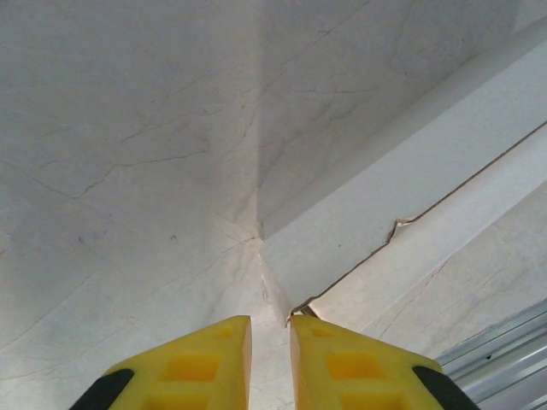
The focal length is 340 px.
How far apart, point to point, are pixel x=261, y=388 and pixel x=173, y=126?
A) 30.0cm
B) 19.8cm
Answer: B
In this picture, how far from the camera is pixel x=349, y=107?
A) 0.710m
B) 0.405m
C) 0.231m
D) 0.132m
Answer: C
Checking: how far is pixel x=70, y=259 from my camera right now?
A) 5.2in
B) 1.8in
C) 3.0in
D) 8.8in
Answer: D
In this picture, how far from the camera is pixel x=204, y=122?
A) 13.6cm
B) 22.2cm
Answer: B
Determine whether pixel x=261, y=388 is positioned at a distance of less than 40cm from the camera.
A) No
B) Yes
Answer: B
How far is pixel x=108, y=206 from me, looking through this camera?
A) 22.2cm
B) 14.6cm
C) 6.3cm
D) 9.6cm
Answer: A
